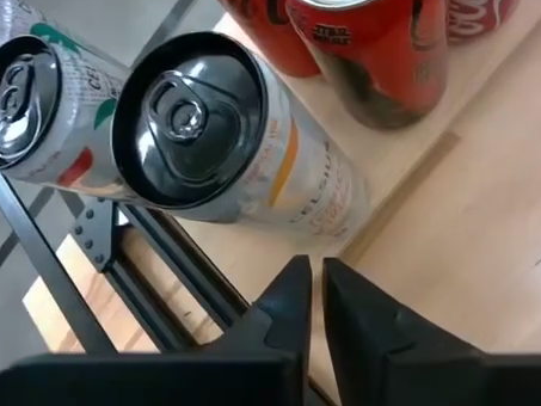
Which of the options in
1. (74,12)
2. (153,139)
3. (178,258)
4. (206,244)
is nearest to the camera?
(153,139)

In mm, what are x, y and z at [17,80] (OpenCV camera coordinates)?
(-99, -48, 153)

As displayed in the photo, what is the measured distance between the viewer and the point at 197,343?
0.321m

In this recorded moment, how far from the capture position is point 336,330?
0.277ft

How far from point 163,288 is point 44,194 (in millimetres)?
1624

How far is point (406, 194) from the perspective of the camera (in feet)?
0.907

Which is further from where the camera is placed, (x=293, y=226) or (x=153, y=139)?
(x=293, y=226)

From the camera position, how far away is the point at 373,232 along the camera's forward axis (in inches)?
11.10

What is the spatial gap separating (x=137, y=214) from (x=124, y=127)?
24.9 cm

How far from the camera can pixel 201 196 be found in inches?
4.32

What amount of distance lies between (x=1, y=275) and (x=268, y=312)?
207.7 cm

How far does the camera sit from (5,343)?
65.63 inches

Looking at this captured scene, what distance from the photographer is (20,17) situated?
174 millimetres

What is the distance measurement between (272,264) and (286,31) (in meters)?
0.145

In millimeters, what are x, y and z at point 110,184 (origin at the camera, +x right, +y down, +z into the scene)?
(-71, -8, 174)

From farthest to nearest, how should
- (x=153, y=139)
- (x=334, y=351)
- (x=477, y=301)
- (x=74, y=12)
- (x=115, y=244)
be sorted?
(x=74, y=12), (x=115, y=244), (x=477, y=301), (x=153, y=139), (x=334, y=351)

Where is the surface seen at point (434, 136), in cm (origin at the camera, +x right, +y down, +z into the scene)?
(10.0, -4.1, 23.4)

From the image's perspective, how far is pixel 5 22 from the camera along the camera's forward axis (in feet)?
0.552

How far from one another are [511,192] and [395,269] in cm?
9.1

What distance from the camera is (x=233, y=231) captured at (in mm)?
278

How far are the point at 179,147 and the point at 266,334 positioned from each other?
0.068m

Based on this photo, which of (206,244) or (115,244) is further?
(115,244)

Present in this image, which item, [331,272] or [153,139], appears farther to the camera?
[153,139]
